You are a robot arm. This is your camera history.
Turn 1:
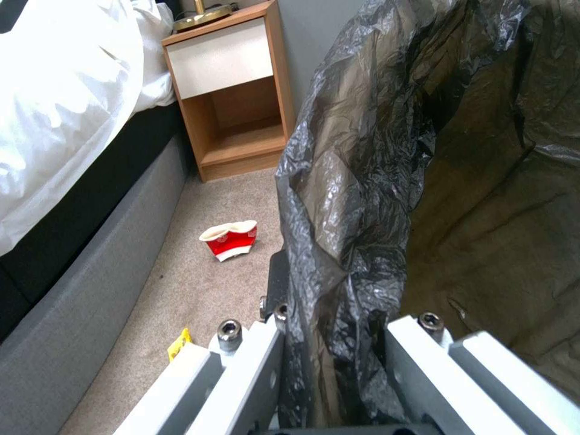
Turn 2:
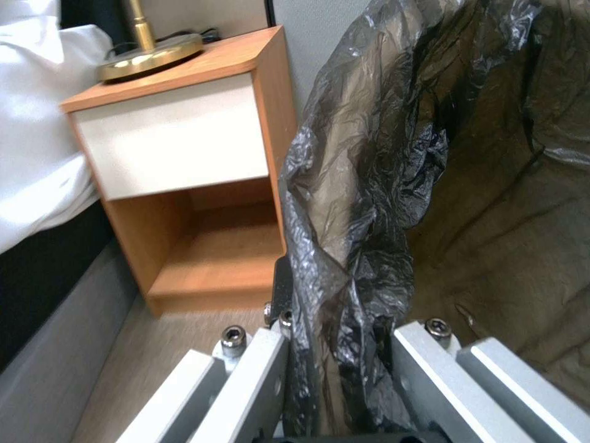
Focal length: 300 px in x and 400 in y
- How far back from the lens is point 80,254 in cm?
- around 59.4 cm
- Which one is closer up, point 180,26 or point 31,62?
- point 31,62
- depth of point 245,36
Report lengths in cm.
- around 67.2 cm
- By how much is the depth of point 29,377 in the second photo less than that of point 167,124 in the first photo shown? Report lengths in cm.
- 55.9 cm
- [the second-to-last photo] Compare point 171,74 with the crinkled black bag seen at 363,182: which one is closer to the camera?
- the crinkled black bag seen at 363,182
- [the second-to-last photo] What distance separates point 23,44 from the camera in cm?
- around 60.7 cm
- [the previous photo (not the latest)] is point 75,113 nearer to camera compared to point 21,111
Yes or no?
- no
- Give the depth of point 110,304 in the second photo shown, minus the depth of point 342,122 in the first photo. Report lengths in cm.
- 55.7 cm
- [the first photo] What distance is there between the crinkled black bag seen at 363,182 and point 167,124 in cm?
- around 106.5 cm
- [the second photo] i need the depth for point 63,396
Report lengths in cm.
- around 54.3 cm
